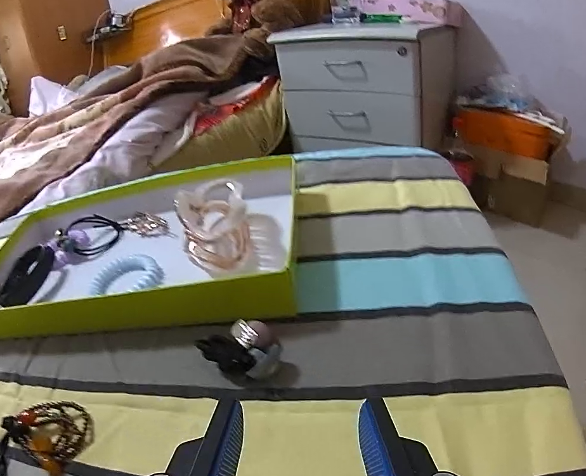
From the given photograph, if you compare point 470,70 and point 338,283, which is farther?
point 470,70

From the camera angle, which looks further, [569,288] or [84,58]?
[84,58]

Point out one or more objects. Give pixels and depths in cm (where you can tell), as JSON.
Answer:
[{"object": "blue coil tie", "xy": [124, 266]}, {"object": "lime-green tray", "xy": [123, 317], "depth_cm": 21.4}, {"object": "brown beaded bracelet", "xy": [53, 430]}]

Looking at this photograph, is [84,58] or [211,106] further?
[84,58]

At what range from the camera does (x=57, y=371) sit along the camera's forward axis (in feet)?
0.664

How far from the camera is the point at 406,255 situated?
0.793 feet

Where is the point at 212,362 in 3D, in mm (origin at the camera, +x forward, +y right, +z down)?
(194, -42, 64)

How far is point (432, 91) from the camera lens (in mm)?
939

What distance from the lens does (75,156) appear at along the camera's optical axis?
815 millimetres

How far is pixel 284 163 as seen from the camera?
0.317 metres

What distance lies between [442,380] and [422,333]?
3.1cm

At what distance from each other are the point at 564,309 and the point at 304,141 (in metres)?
0.826

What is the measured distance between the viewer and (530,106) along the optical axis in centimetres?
101.8

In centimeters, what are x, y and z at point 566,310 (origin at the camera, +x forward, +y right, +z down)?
(77.4, 67.0, 14.4)

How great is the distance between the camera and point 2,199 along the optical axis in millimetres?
645

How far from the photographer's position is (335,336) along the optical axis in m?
0.197

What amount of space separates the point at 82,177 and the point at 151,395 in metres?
0.606

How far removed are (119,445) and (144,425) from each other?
17mm
